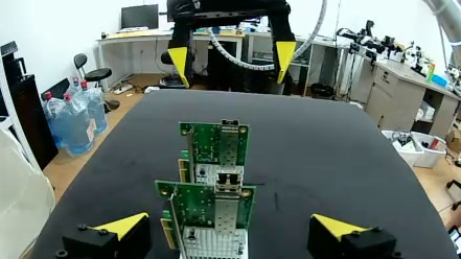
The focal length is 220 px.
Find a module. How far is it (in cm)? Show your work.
Pixel: (205, 220)
Opposite edges: (161, 195), (254, 195)
Apparent size = 254 - 161 = 93 px
Real size: about 6.3 cm
Depth = focal length * real size / apparent size = 220 * 6.3 / 93 = 14.9 cm
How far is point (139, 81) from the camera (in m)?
2.867
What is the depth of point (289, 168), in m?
0.377
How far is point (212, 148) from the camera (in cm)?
21.2
